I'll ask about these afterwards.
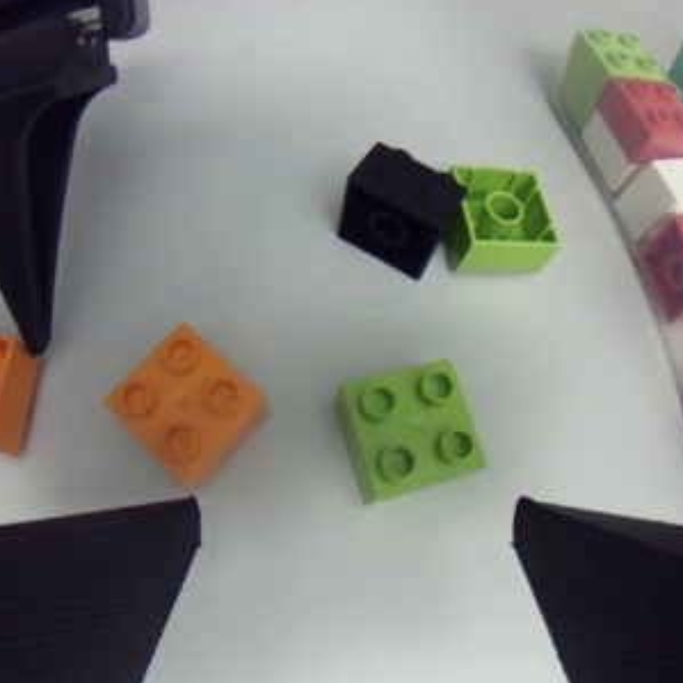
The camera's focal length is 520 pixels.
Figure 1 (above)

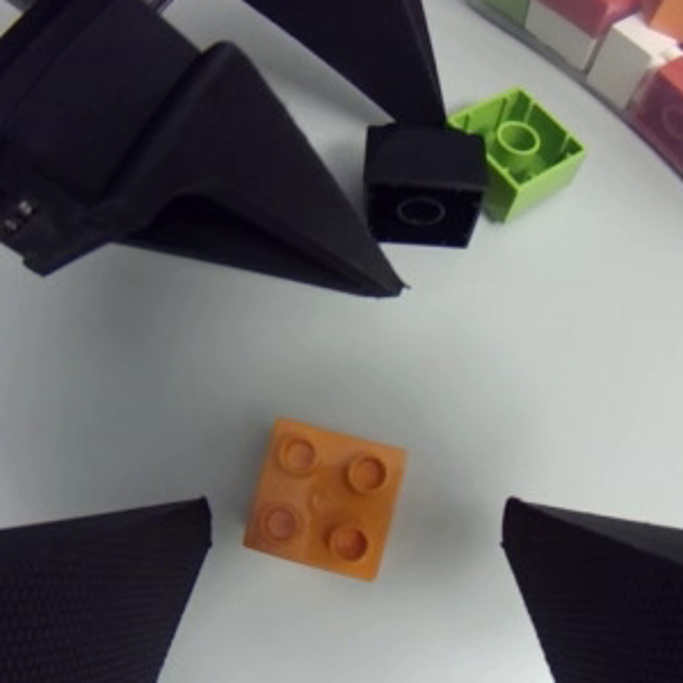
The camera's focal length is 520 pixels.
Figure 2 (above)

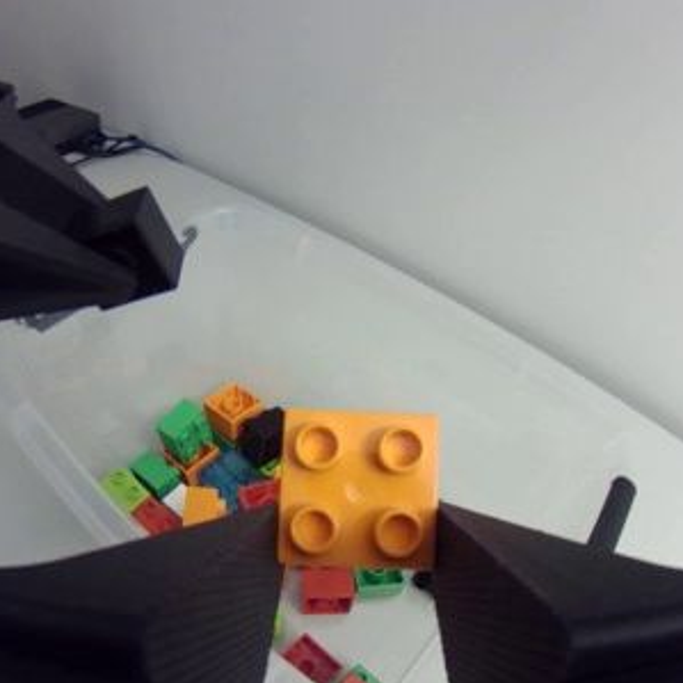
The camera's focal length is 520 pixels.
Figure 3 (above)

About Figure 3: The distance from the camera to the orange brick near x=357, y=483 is 0.093 m.
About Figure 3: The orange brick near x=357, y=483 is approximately 0.029 m in width.
